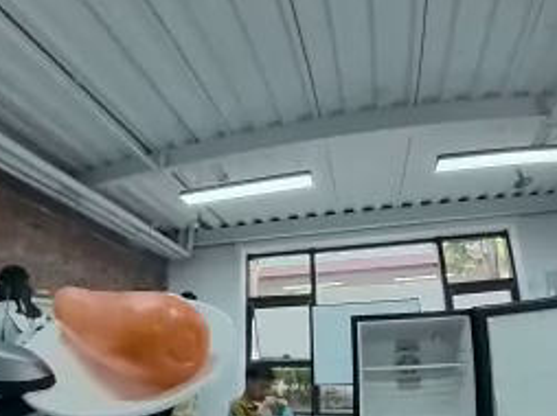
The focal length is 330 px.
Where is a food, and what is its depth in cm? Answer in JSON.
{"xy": [148, 340], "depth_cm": 14.4}
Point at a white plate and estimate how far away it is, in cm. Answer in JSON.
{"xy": [84, 395], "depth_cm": 15.2}
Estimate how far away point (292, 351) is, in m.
4.156
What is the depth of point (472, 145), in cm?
263.8
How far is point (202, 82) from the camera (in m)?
2.114
